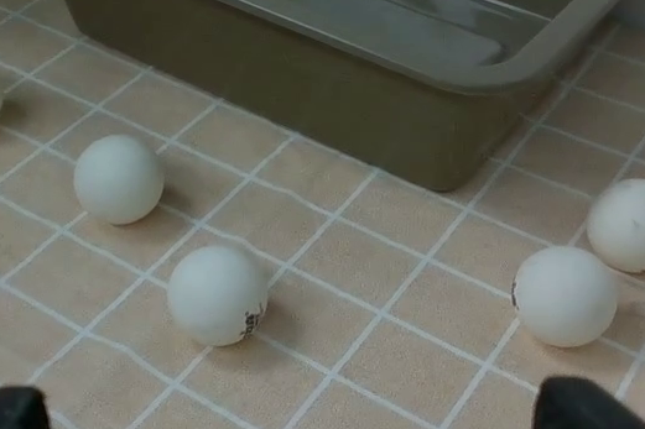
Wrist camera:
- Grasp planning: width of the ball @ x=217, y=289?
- approx. 3.9 cm
